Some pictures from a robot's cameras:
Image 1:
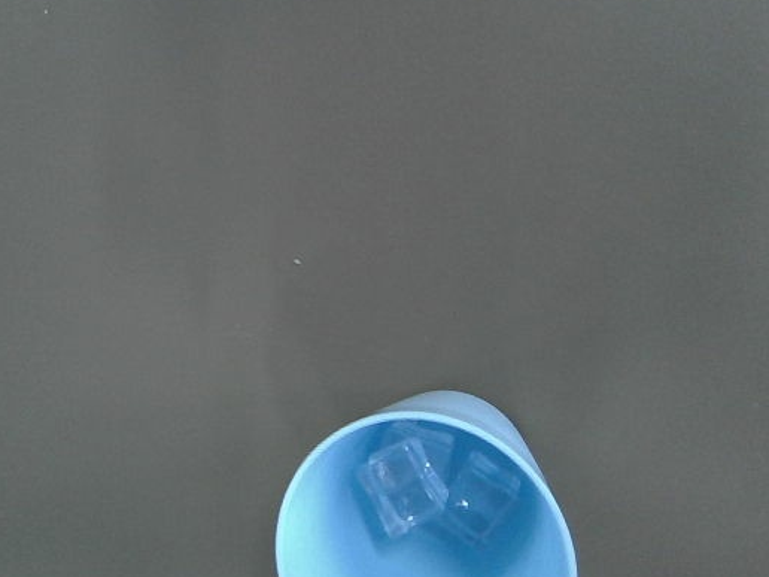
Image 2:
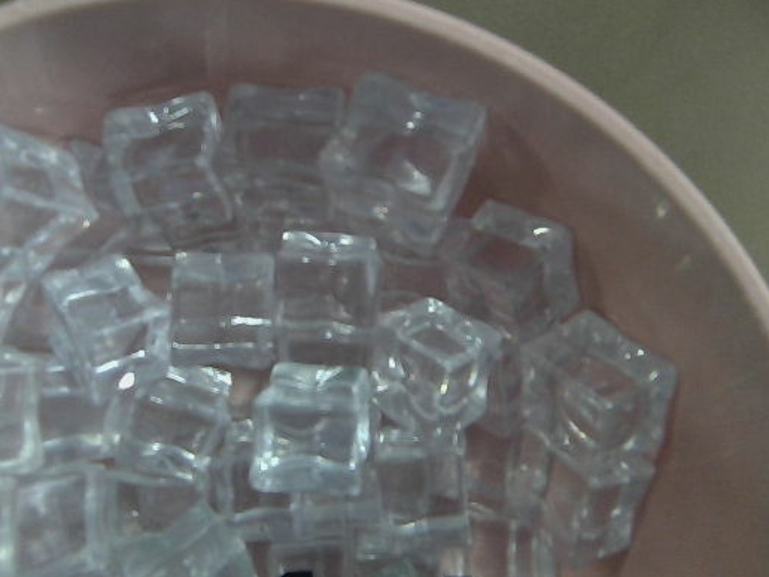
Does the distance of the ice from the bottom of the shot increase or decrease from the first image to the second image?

Increase.

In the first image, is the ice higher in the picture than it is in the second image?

No.

